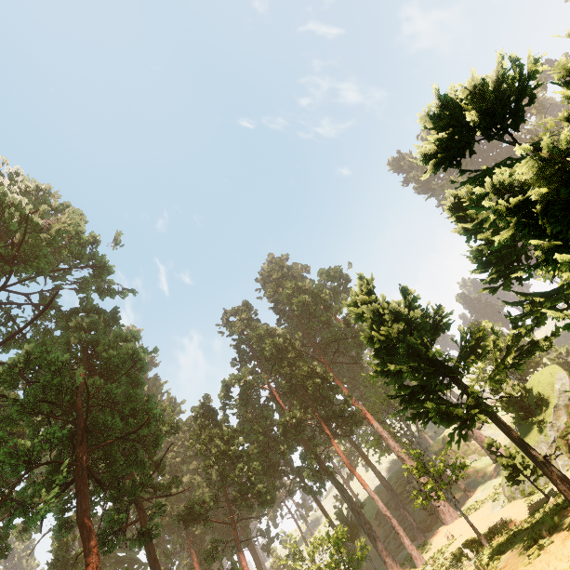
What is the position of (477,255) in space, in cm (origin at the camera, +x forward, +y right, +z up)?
(1003, 657, 100)

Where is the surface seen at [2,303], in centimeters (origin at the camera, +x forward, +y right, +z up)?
(2642, -2468, -167)

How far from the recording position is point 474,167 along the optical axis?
251ft

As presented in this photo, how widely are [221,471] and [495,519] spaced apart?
858 inches

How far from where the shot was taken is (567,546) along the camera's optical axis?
6.86m

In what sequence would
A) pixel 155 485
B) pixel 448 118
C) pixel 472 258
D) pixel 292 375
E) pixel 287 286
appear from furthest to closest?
1. pixel 287 286
2. pixel 292 375
3. pixel 155 485
4. pixel 472 258
5. pixel 448 118

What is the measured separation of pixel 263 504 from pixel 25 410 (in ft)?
65.1

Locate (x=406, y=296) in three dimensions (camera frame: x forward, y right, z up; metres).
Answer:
(13.60, 5.63, -0.53)

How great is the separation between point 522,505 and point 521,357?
15.5 metres

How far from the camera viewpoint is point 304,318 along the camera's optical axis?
164ft

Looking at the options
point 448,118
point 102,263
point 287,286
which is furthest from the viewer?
point 287,286

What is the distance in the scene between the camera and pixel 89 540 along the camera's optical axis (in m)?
13.9

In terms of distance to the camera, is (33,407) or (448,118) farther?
(33,407)

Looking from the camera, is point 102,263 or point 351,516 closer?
point 102,263

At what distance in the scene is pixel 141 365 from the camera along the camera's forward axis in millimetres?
24257

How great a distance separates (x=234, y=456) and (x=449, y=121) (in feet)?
107

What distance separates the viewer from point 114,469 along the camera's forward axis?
2025 cm

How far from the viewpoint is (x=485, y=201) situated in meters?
3.15

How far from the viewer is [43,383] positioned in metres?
17.8

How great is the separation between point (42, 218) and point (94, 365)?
16.6 m

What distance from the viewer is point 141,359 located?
75.4ft

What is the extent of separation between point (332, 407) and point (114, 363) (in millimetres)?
23457
